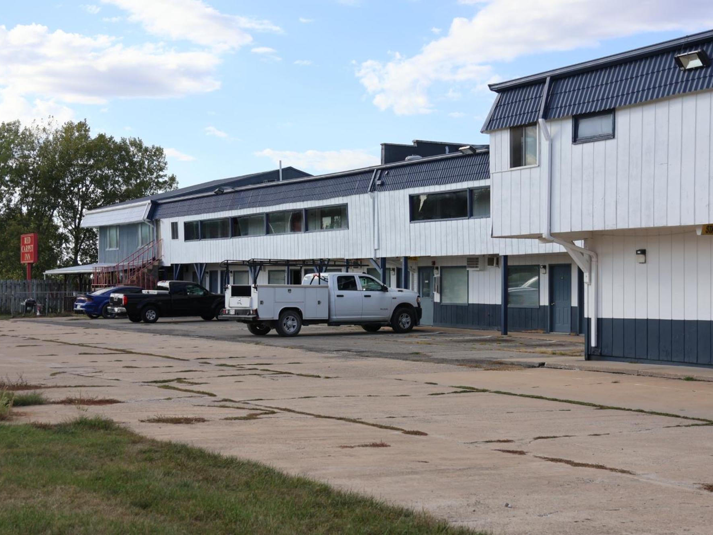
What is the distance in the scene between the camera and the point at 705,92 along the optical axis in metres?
16.2

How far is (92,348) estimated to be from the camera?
76.3 ft

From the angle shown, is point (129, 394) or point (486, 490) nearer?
point (486, 490)

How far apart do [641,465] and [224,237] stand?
3819 centimetres

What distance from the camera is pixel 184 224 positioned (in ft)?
158

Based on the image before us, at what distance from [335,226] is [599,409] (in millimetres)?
25858

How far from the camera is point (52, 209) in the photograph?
7275 cm

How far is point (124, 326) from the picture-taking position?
34.7 m

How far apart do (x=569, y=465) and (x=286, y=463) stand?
260 cm

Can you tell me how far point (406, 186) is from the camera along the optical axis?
33.4 m

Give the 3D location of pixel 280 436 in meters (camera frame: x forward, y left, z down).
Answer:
(9.61, 0.81, 1.80)

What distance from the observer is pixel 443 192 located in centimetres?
3199

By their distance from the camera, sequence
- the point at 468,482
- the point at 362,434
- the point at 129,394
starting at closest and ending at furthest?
the point at 468,482 < the point at 362,434 < the point at 129,394

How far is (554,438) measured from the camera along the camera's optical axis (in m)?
9.84

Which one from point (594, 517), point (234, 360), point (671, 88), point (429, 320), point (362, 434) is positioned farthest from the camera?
point (429, 320)

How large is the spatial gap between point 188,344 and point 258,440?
15.7 m

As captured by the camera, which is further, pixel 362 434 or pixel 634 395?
pixel 634 395

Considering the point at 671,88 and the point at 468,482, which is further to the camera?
the point at 671,88

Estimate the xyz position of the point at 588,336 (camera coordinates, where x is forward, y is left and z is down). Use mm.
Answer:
(19256, -4987, 1481)

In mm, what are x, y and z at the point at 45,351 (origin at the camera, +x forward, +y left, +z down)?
(22195, 7633, 2066)

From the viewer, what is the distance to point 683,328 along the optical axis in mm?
17516

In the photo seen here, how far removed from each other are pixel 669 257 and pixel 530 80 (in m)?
4.97

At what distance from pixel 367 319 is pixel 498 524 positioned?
2233 cm
